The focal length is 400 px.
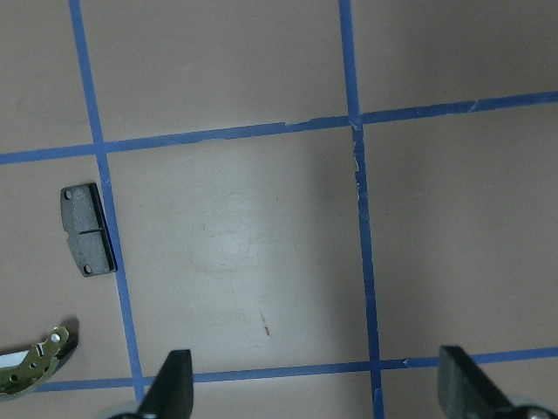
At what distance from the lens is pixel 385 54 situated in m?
0.36

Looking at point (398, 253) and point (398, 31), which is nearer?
point (398, 31)

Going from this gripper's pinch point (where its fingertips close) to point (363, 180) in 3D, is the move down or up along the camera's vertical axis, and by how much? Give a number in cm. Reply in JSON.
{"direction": "up", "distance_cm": 8.6}

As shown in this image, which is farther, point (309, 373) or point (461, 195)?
point (309, 373)

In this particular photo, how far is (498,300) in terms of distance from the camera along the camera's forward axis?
0.38 metres

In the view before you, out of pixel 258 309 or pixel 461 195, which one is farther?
pixel 258 309

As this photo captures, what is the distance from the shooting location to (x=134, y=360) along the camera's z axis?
41.5 cm

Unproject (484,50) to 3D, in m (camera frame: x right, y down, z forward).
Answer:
(0.177, -0.140, 0.351)

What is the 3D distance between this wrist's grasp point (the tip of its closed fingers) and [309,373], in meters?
0.27

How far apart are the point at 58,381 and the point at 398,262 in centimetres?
37.1

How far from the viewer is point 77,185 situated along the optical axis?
1.275 feet

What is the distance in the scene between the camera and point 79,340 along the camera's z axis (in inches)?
16.34

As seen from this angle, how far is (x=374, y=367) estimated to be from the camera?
40.1 cm

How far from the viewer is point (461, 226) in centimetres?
37.5

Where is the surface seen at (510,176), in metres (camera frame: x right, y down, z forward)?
(0.207, -0.031, 0.365)

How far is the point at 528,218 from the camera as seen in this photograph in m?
0.37

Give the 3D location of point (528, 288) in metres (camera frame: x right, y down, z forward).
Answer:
(0.233, 0.073, 0.380)

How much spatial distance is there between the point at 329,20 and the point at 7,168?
0.34 m

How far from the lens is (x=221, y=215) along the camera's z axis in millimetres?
387

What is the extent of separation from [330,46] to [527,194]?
0.730 feet

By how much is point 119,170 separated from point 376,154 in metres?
0.24

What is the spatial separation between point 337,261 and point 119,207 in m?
0.22

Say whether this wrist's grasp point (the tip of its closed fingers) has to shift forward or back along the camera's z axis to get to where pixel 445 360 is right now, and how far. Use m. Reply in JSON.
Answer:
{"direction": "back", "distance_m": 0.021}

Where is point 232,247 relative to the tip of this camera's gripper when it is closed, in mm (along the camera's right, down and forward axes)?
(-60, -22, 231)

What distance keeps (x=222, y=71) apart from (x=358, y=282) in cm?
23.4
